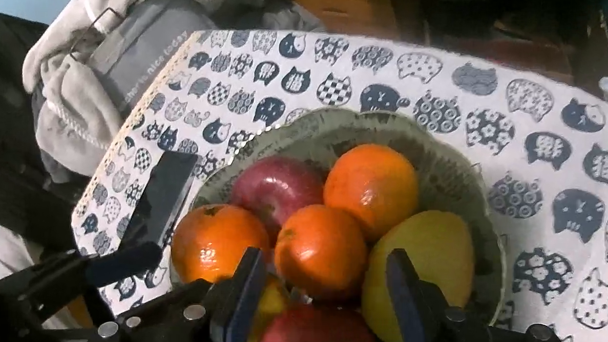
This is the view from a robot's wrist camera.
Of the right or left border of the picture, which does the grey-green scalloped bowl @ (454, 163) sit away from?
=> left
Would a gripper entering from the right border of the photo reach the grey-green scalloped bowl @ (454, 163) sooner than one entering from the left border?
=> yes
